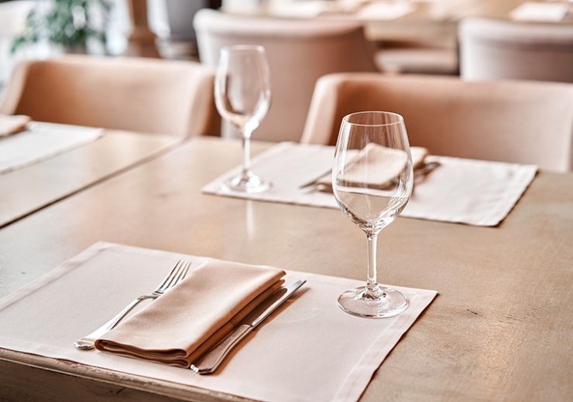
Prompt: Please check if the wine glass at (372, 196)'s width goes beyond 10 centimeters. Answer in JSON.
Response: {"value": false}

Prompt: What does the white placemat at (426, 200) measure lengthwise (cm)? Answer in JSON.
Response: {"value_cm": 40.8}

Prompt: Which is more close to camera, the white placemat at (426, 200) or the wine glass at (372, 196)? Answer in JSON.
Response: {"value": "wine glass"}

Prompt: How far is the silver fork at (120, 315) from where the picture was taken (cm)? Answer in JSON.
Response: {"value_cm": 122.9}

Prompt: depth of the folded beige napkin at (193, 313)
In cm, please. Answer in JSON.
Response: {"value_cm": 120.7}

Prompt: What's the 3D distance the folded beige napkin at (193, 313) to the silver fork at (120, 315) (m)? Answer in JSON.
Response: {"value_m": 0.076}

